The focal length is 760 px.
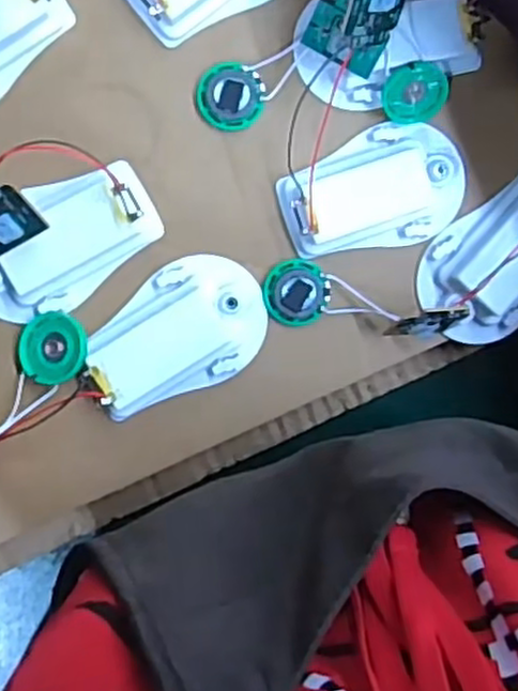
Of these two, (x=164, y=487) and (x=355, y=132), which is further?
(x=164, y=487)

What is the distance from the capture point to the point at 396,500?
0.755 ft

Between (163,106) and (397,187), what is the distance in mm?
106

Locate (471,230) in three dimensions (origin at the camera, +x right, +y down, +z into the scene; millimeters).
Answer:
(93, -51, 321)

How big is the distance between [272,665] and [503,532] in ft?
0.259

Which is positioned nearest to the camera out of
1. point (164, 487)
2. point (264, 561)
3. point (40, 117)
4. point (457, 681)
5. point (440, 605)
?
point (457, 681)

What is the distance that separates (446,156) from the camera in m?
0.316

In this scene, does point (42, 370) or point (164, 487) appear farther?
point (164, 487)

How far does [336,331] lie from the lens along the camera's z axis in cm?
33.4

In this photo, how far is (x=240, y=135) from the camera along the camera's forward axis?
0.316 m

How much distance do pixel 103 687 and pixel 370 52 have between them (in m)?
0.233

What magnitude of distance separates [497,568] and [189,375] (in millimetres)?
147

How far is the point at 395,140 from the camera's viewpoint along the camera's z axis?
0.314m

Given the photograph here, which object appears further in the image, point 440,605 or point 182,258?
point 182,258

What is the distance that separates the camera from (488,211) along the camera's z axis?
0.320 m

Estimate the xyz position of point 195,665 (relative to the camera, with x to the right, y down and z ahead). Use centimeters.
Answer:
(-1.6, 8.5, 22.6)

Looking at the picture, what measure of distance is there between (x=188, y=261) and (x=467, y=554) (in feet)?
0.519

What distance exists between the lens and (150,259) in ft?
1.066

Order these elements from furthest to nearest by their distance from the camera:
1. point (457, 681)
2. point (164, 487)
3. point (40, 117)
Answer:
point (164, 487), point (40, 117), point (457, 681)

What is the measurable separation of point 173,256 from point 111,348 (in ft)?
0.150

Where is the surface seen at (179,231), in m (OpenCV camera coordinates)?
(-0.034, -0.050, 0.324)

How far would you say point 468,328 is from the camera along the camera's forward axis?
33.2cm

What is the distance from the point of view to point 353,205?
12.28 inches
